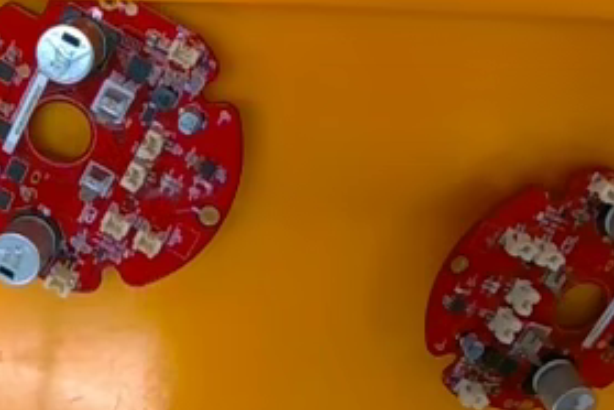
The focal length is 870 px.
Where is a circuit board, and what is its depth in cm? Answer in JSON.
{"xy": [157, 168], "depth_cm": 25.3}
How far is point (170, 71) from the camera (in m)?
0.246
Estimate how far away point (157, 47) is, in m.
0.245
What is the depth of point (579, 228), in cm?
26.9
